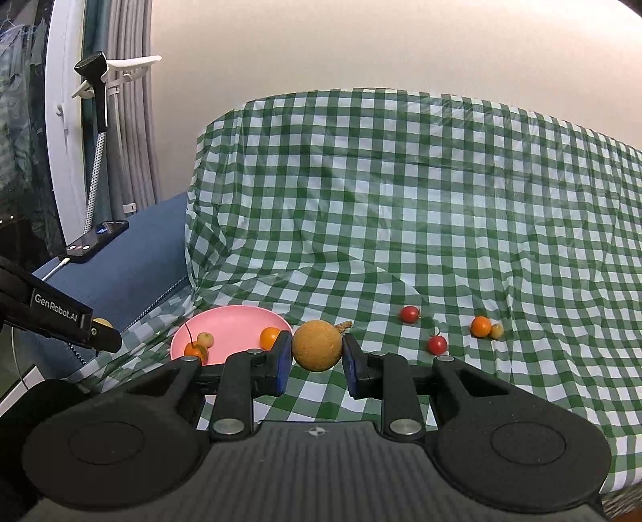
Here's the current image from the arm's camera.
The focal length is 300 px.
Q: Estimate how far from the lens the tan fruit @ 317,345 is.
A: approx. 13.0 cm
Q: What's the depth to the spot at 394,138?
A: approx. 69.6 cm
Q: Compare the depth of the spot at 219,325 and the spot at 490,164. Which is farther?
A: the spot at 490,164
